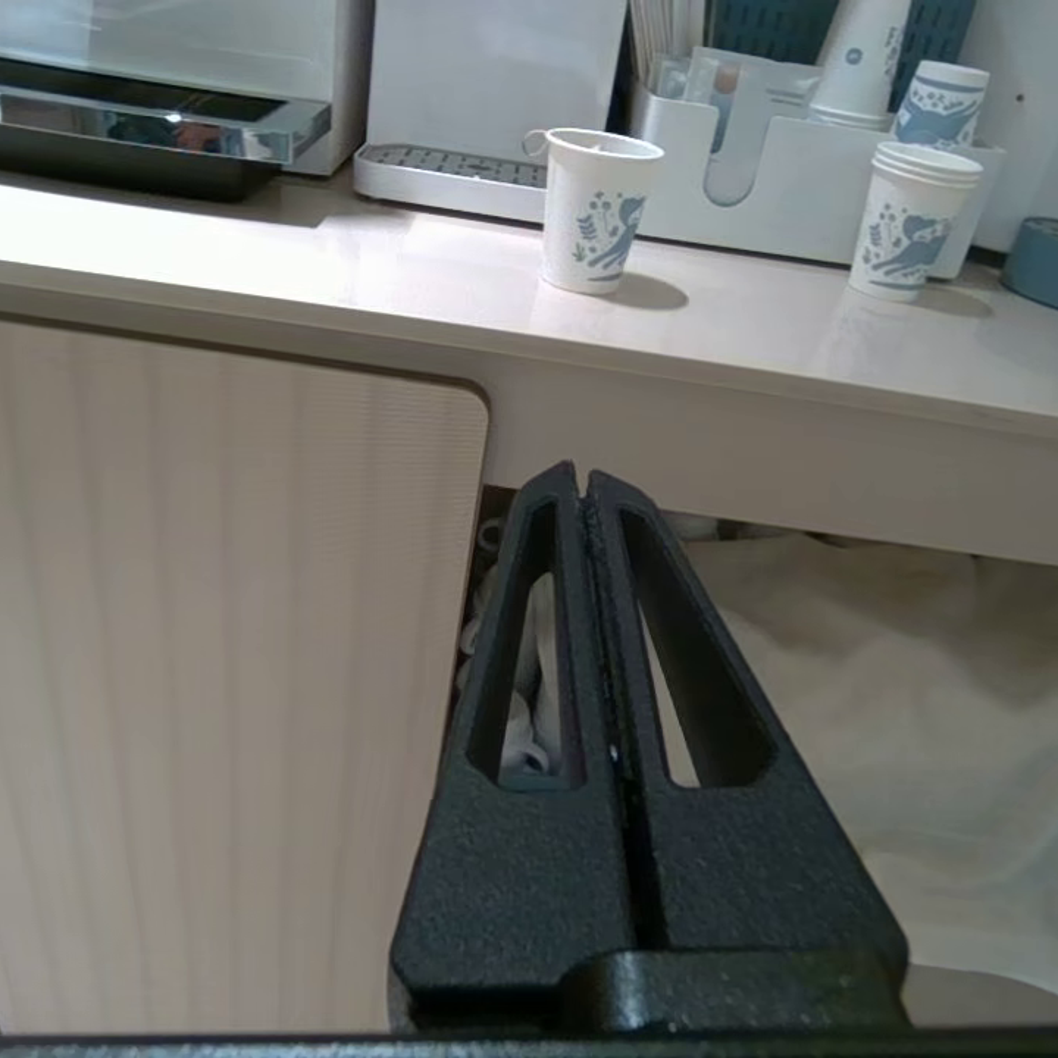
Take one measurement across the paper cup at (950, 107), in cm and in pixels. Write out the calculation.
Physical span ≈ 5.5 cm
Endpoints: (905, 96), (978, 115)
Apparent span = √((978 − 905)² + (115 − 96)²) = 75 px
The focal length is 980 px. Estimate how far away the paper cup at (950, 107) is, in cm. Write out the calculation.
Distance = focal length × physical span / apparent span = 980 × 5.5 / 75 = 71.9 cm
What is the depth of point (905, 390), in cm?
56.9
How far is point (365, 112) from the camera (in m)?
0.797
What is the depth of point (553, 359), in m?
0.564
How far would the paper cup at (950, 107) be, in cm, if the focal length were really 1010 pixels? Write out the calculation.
Distance = focal length × physical span / apparent span = 1010 × 5.5 / 75 = 74.1 cm
